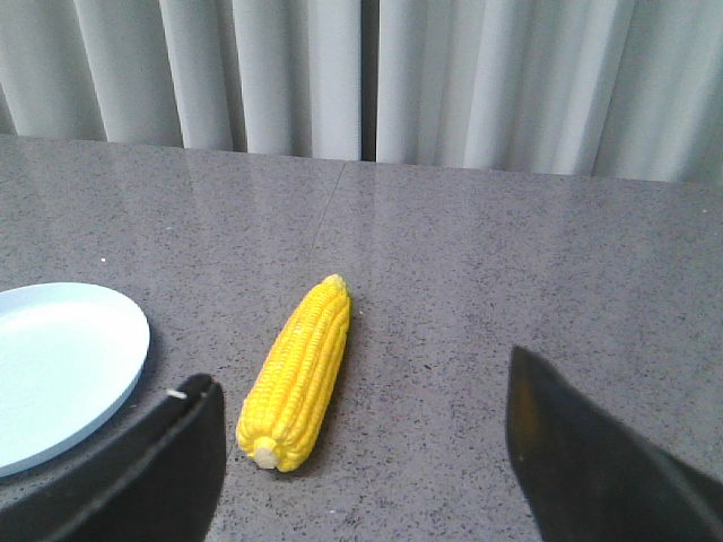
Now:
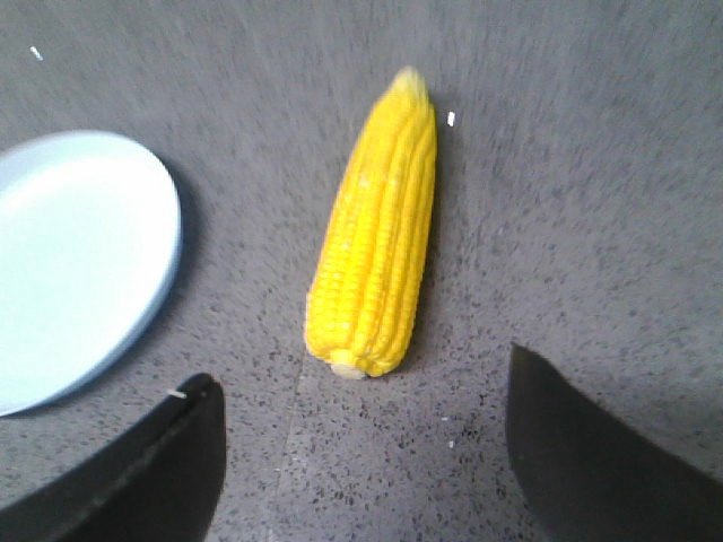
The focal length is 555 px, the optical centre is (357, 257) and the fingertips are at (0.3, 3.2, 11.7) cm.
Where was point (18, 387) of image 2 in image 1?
out of view
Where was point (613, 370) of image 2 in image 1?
[456, 484]
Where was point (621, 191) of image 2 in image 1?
[470, 370]
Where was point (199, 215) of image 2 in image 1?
[159, 354]
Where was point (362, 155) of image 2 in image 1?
[298, 315]
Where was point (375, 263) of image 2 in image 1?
[298, 379]
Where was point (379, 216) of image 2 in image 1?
[305, 351]
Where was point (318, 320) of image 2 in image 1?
[251, 412]
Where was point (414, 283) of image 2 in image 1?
[322, 402]
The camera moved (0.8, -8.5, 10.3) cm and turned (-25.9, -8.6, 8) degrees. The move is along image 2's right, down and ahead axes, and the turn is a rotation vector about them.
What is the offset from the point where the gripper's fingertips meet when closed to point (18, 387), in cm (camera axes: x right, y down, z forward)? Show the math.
Match in image 1: out of view, so can't triangulate
Depth by eye ≈ 29.6 cm
Right of the camera ≈ -17.9 cm
Down from the camera ≈ 6.9 cm
From the fingertips = (right, down, depth) - fingertips = (-17.9, 6.9, 29.6) - (0.3, 3.2, 11.7) = (-18.2, 3.7, 17.9) cm
Would closing now pinch that exact spot? no
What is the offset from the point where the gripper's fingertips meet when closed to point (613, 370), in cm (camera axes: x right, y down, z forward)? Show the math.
Match in image 1: (456, 484)
Lens distortion: small
With the camera's turn undone = (456, 484) rotated by (25.9, 8.6, -8) degrees = (549, 204)
Parallax in y = 204 - 370 = -166 px
Pixels from centre = 204 - 257 = -53 px
Depth = (focal length · move down - pixels from centre · move ahead) / parallax = (555 · (-8.5) - (-53) · 10.3) / (-166) = (-4717.5 - (-545.9)) / (-166) = -4171.6 / (-166) = 25.1 cm
Right of the camera = (x - centre x) · depth / focal length = (613 - 357) · 25.1 / 555 = 11.6 cm
Down from the camera = (y - centre y) · depth / focal length = (370 - 257) · 25.1 / 555 = 5.1 cm
From the fingertips = (right, down, depth) - fingertips = (11.6, 5.1, 25.1) - (0.3, 3.2, 11.7) = (11.3, 1.9, 13.4) cm
Would closing now pinch that exact spot? no
